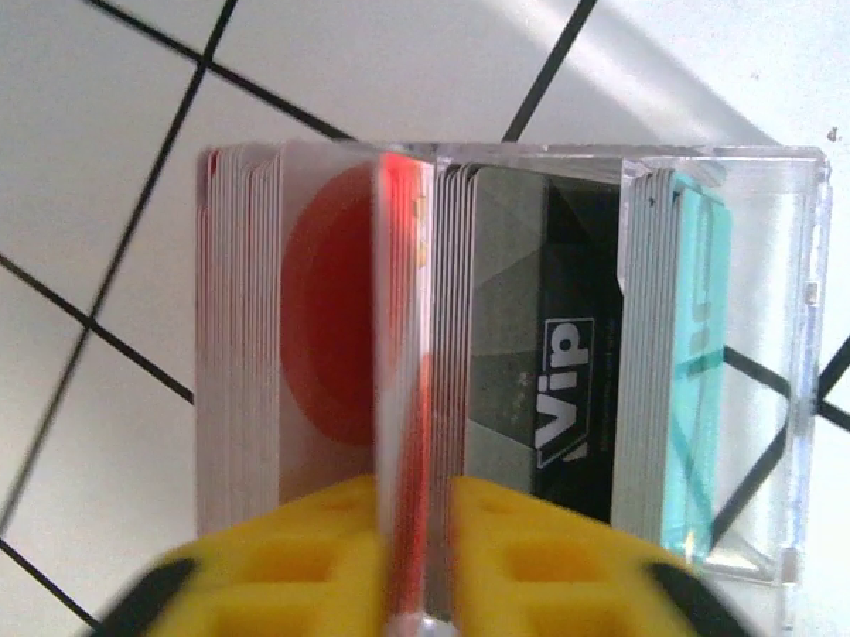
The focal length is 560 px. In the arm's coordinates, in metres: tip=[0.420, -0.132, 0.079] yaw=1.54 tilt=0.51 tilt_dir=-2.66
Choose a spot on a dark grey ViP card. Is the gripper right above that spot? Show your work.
Dark grey ViP card: at (563, 367)
Spot straight below the gripper: (425, 497)
Offset right in the picture ~ 0.022 m
Offset up in the picture ~ 0.020 m
Picture right, in the arm's axes = (cos(yaw), sin(yaw)) = (cos(1.54), sin(1.54)) = (0.031, 1.000)
Picture up, in the arm's axes = (-sin(yaw), cos(yaw)) = (-1.000, 0.031)
Move = offset right * picture right + offset up * picture up = 0.022 * (0.031, 1.000) + 0.020 * (-1.000, 0.031) = (-0.019, 0.023) m
Target = tip + move = (0.420, -0.132) + (-0.019, 0.023) = (0.401, -0.109) m
Distance to move = sqrt((-0.019)**2 + 0.023**2) = 0.030 m
Lined up (within 0.02 m)? 0.030 >= 0.02, so no
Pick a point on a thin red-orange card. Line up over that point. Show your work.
Thin red-orange card: at (403, 383)
Spot straight below the gripper: (425, 497)
Offset right in the picture ~ -0.002 m
Offset up in the picture ~ 0.021 m
Picture right, in the arm's axes = (cos(yaw), sin(yaw)) = (cos(1.54), sin(1.54)) = (0.031, 1.000)
Picture up, in the arm's axes = (-sin(yaw), cos(yaw)) = (-1.000, 0.031)
Move = offset right * picture right + offset up * picture up = -0.002 * (0.031, 1.000) + 0.021 * (-1.000, 0.031) = (-0.021, -0.001) m
Target = tip + move = (0.420, -0.132) + (-0.021, -0.001) = (0.399, -0.133) m
Distance to move = sqrt((-0.021)**2 + (-0.001)**2) = 0.021 m
Already lined up (within 0.02 m)? 0.021 >= 0.02, so no
